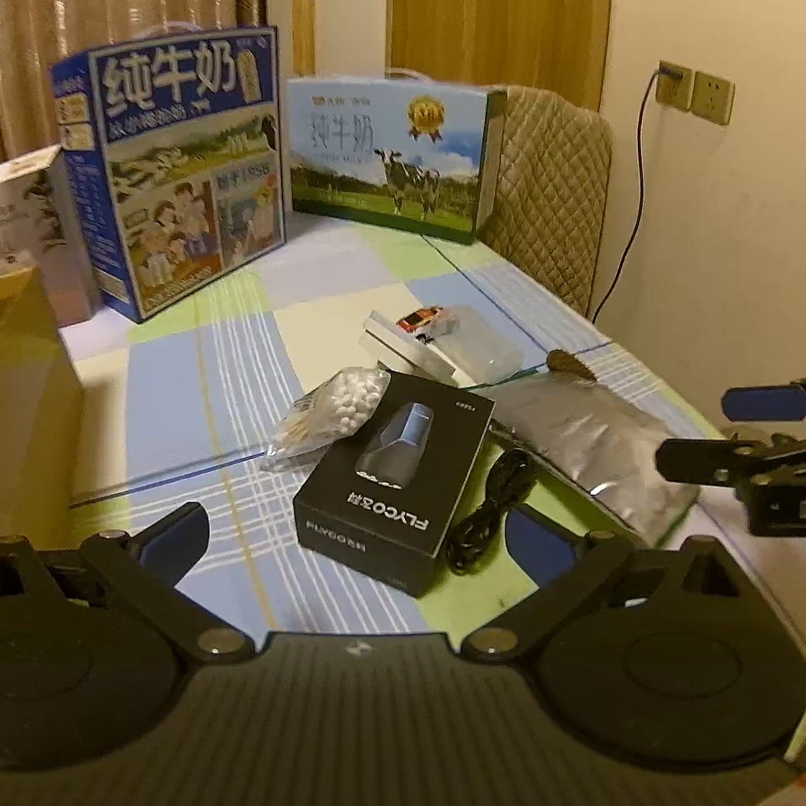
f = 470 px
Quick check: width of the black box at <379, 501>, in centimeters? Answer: I'd say 7.8 cm.
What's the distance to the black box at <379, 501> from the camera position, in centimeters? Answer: 24.0 cm from the camera.
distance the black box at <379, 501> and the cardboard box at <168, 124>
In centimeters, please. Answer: Close to 37.9 cm.
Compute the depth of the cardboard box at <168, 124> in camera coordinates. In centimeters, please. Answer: Depth: 35.6 cm.
